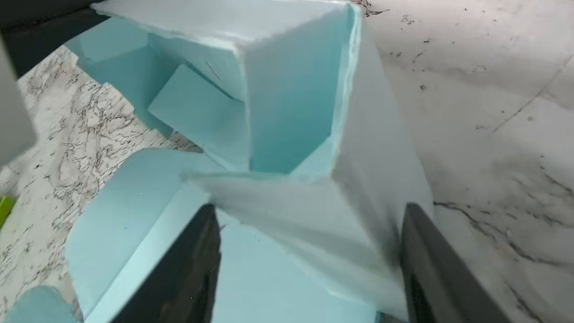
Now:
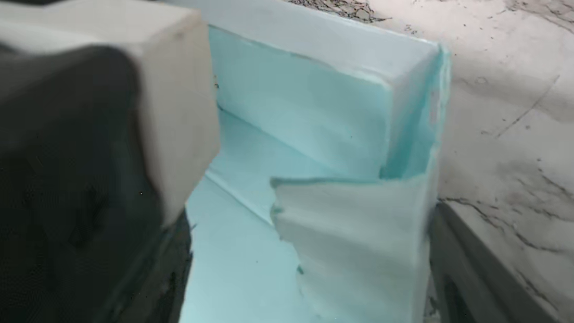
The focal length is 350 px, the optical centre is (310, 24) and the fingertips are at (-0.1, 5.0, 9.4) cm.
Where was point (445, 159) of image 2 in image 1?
[429, 157]
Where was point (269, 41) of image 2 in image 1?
[160, 23]
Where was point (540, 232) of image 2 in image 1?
[538, 241]
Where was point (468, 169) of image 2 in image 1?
[457, 168]
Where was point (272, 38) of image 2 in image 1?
[169, 20]
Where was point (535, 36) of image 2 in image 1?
[545, 14]
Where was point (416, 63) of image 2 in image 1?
[300, 24]
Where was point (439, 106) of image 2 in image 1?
[346, 79]
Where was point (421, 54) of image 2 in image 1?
[314, 15]
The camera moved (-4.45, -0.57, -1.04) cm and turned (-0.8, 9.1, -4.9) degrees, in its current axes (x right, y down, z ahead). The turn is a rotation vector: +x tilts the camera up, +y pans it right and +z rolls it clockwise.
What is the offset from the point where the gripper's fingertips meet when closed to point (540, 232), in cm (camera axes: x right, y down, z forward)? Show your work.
Match in image 1: (538, 241)
Lens distortion: small
With the camera's turn undone = (538, 241) rotated by (0.8, -9.1, 4.9) degrees = (447, 232)
Disparity in x = 447 - 540 = -93 px
Pixels from centre = 447 - 310 = 137 px
Depth = (focal length · move right - pixels from centre · move ahead) / disparity = (350 · (-4.45) - 137 · (-1.04)) / (-93) = (-1557.5 - (-142.48)) / (-93) = -1415.02 / (-93) = 15.2 cm
Right of the camera ≈ 10.0 cm
Down from the camera ≈ 8.4 cm
Offset = (right, down, depth) - fingertips = (10.0, 8.4, 15.2) - (-0.1, 5.0, 9.4) = (10.1, 3.4, 5.8) cm
Would the fingertips close on that exact spot? no
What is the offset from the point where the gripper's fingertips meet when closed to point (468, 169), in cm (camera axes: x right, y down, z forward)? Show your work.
Match in image 1: (457, 168)
Lens distortion: small
With the camera's turn undone = (457, 168) rotated by (0.8, -9.1, 4.9) degrees = (383, 165)
Disparity in x = 383 - 468 = -85 px
Pixels from centre = 383 - 310 = 73 px
Depth = (focal length · move right - pixels from centre · move ahead) / disparity = (350 · (-4.45) - 73 · (-1.04)) / (-85) = (-1557.5 - (-75.92)) / (-85) = -1481.58 / (-85) = 17.4 cm
Right of the camera ≈ 7.8 cm
Down from the camera ≈ 6.8 cm
Offset = (right, down, depth) - fingertips = (7.8, 6.8, 17.4) - (-0.1, 5.0, 9.4) = (7.9, 1.8, 8.0) cm
Would the fingertips close on that exact spot? no
